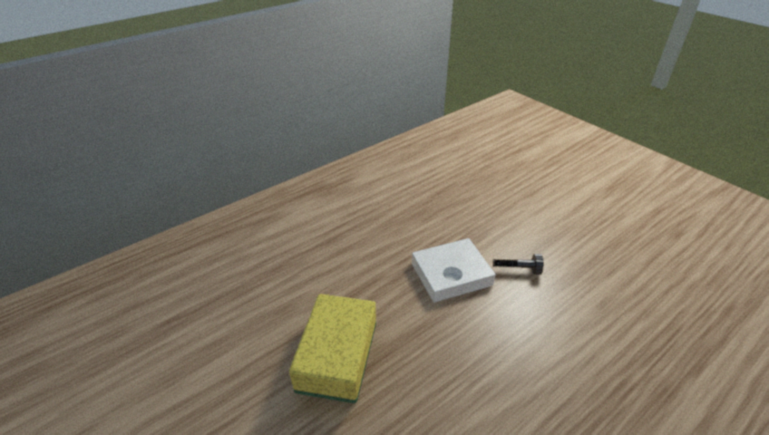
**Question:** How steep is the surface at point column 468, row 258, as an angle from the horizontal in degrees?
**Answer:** 0°

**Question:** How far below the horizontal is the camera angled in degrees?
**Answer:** 40°

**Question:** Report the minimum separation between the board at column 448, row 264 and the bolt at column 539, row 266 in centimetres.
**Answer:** 0.8 cm

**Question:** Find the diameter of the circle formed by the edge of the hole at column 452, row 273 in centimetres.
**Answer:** 2.2 cm

